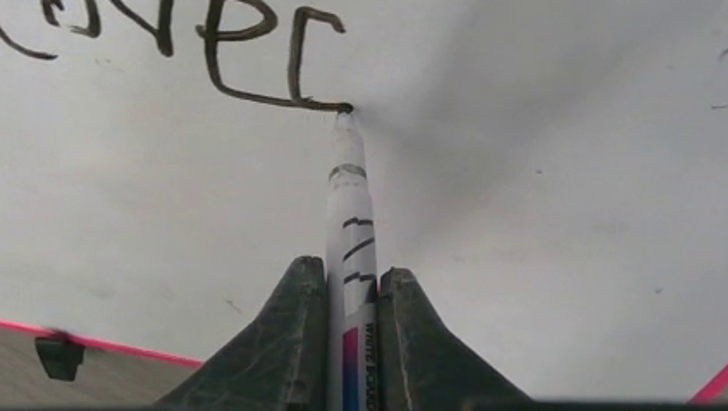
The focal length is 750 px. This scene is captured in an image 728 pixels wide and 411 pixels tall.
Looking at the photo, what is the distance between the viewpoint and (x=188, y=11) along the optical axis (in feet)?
0.563

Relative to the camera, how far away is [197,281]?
0.282 metres

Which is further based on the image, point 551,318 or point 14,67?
point 551,318

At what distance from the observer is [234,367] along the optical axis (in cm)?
9.2

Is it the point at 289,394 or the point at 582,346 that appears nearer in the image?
the point at 289,394

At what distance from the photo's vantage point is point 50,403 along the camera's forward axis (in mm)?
398

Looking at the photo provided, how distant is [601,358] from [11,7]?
210mm

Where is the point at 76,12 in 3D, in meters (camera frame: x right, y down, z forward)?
(-0.070, -0.047, 0.180)

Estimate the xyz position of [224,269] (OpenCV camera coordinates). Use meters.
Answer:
(-0.050, 0.023, 0.268)

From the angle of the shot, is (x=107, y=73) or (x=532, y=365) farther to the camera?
(x=532, y=365)

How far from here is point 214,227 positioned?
0.811ft

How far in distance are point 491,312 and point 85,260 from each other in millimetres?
156

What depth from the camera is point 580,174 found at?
0.190 m

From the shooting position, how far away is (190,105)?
19.9cm

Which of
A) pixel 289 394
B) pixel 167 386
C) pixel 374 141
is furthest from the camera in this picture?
pixel 167 386

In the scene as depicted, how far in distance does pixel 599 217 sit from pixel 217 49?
11.0cm

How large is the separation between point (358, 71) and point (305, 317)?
0.267 ft

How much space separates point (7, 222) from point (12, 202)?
18mm

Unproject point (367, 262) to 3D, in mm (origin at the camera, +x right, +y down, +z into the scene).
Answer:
(1, 10, 135)

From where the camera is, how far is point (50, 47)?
0.192m

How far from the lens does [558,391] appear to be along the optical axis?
0.932 feet

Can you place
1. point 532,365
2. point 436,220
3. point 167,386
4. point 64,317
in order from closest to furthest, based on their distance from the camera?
1. point 436,220
2. point 532,365
3. point 64,317
4. point 167,386
